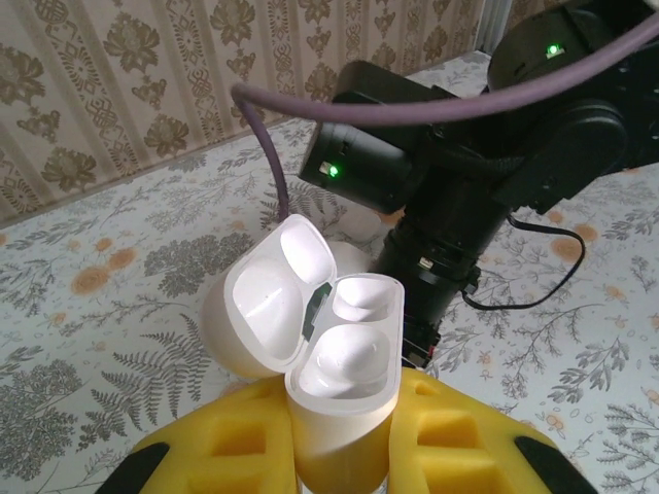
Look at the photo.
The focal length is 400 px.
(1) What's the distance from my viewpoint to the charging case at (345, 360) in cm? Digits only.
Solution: 8.2
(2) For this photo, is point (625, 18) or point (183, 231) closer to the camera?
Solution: point (625, 18)
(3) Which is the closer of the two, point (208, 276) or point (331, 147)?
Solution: point (331, 147)
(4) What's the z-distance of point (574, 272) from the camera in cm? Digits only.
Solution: 45.1
